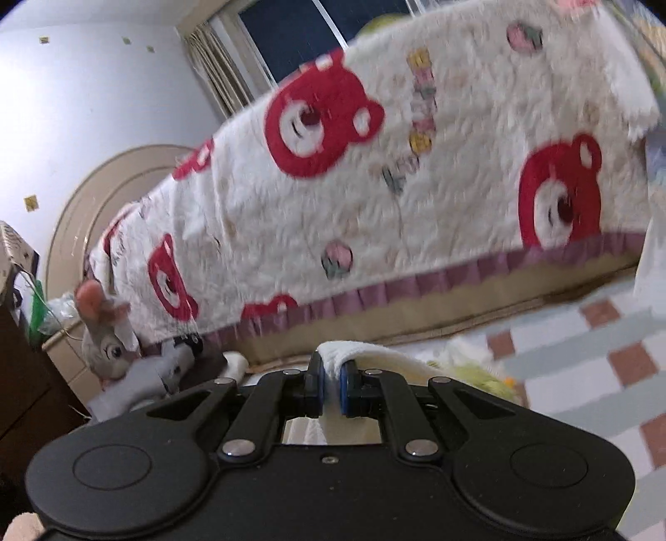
Operator: please estimate depth for the spot at <131, 349>
A. 464 mm
B. 286 mm
C. 752 mm
Robot: C
Operator: distance camera the spot at <299, 242>
A. 608 mm
B. 2296 mm
C. 313 mm
D. 1182 mm
Robot: A
Operator: How far into the scene is the spot at <101, 369>, counting from the camera?
A. 3118 mm
B. 1499 mm
C. 720 mm
D. 346 mm
Robot: C
Operator: Checking: how far is the spot at <218, 122> from my camera right now?
A. 6239 mm
B. 2360 mm
C. 3837 mm
Robot: B
Operator: camera distance: the spot at <207, 318> less than the spot at <474, 99>?
A. No
B. Yes
Robot: A
Operator: Measure the spot at <131, 349> to the spot at <207, 318>, straight line.
A. 582 mm
B. 2746 mm
C. 1265 mm
D. 268 mm
Robot: D
Operator: Work out how far the spot at <482, 458> is from the camera's viewpoint.
A. 51 mm
B. 101 mm
C. 72 mm
Robot: A
Operator: Compute the norm of the vector from the spot at <482, 458> to the spot at <474, 99>.
A. 2374 mm
B. 5119 mm
C. 1101 mm
D. 511 mm
Robot: D
